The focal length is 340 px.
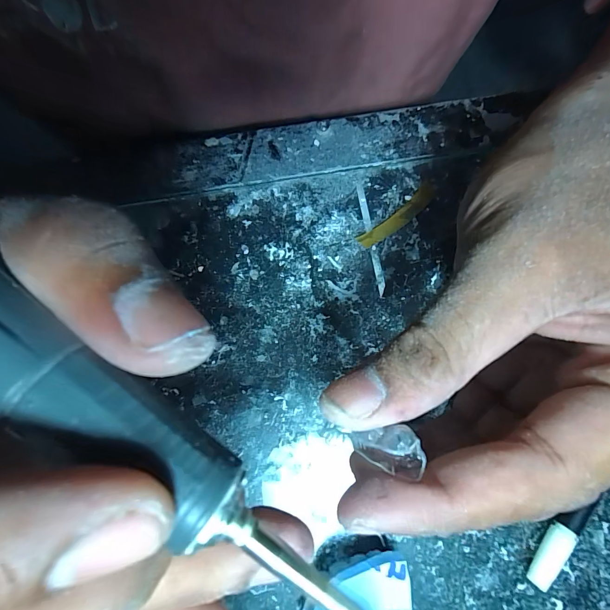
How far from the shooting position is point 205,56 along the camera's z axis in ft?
0.604

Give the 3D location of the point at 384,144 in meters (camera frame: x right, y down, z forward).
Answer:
(0.044, -0.088, 0.189)

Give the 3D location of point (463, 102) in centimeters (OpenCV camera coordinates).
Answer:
(8.9, -11.4, 19.3)

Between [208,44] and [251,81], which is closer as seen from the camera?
[208,44]

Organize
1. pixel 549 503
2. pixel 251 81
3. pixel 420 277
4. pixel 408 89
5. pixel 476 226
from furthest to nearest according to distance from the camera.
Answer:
1. pixel 408 89
2. pixel 251 81
3. pixel 420 277
4. pixel 476 226
5. pixel 549 503

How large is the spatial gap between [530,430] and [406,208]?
0.410 ft

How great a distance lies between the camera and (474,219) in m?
0.102

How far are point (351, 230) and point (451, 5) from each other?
140mm

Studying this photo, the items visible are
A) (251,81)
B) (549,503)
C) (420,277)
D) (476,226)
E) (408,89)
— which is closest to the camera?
(549,503)

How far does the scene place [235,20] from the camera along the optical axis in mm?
173

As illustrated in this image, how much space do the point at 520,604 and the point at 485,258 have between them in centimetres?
15.1

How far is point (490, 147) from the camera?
0.187 m

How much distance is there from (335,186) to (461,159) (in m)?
0.070

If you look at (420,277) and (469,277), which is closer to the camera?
(469,277)

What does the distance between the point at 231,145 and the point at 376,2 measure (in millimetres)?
104

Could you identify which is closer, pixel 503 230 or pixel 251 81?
pixel 503 230

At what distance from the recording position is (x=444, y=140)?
18.8 centimetres

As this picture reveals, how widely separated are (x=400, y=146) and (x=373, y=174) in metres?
0.023

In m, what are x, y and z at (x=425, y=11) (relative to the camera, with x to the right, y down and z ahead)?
(0.066, -0.161, 0.189)

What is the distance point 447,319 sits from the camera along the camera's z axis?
8.6 centimetres

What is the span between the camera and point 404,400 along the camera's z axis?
0.273ft

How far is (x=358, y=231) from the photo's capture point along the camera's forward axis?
0.177 metres

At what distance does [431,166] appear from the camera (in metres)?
0.186
